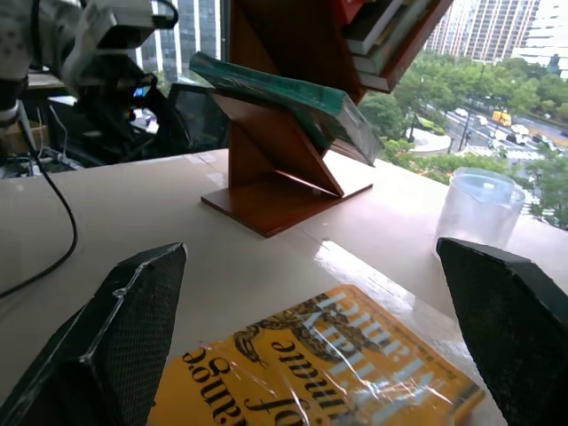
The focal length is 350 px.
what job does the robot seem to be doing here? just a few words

putting books on a wooden rack

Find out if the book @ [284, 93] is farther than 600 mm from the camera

No

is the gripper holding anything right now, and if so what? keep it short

nothing, the jaws are open

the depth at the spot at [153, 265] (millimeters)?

80

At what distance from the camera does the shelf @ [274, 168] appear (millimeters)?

620

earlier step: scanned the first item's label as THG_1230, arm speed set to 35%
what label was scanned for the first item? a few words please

THG_1230

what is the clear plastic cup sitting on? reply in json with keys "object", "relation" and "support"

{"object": "clear plastic cup", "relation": "on", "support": "white table"}

